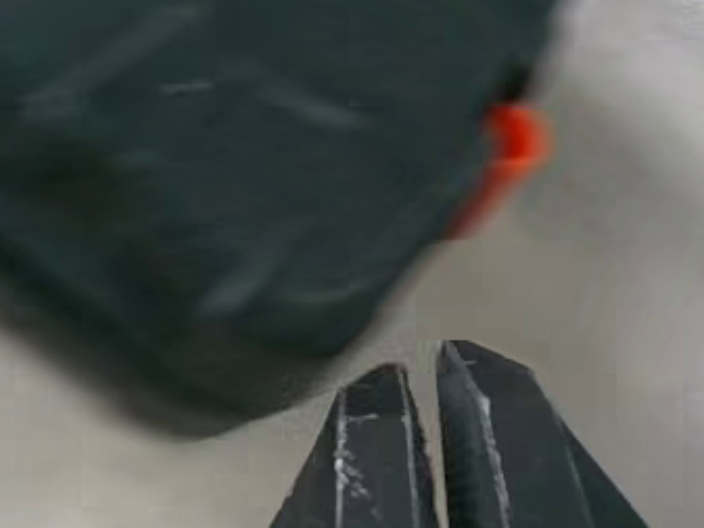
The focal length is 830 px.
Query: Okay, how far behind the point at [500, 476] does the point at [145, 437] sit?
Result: 11.3 cm
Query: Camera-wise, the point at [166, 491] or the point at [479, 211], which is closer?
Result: the point at [166, 491]
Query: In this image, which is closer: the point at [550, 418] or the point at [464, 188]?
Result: the point at [550, 418]
